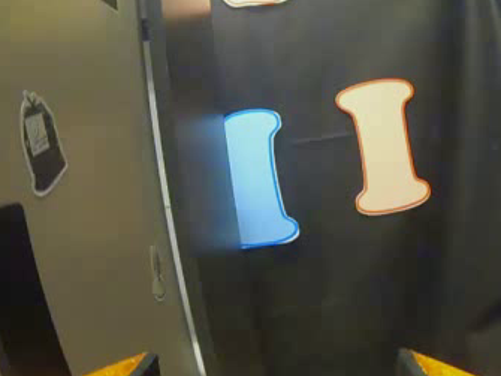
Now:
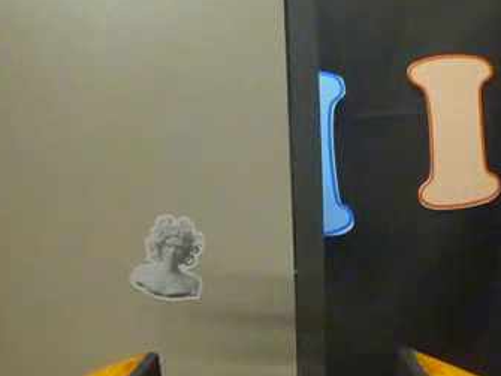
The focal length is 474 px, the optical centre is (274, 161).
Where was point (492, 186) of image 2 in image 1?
[422, 191]
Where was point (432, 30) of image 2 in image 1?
[357, 60]
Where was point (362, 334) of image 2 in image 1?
[316, 328]
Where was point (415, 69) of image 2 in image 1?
[342, 97]
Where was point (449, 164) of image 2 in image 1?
[380, 175]
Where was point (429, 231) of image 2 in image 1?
[373, 234]
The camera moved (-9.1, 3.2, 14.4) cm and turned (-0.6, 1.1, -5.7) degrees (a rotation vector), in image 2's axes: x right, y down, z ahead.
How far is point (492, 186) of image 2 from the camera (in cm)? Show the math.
Same point in image 1: (422, 191)
Lens distortion: too large to triangulate
Estimated depth ≈ 69.8 cm
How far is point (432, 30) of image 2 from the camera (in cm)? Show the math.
Same point in image 1: (357, 60)
Lens distortion: too large to triangulate
Estimated depth ≈ 68.0 cm
